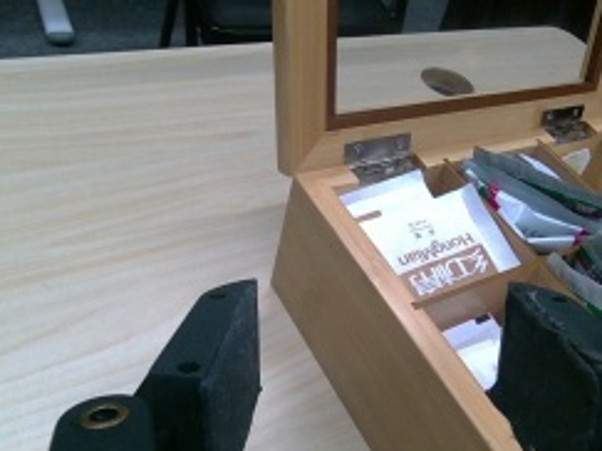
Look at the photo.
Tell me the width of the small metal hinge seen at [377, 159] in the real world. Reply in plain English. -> In reality, the small metal hinge seen at [377, 159] is 1.9cm wide.
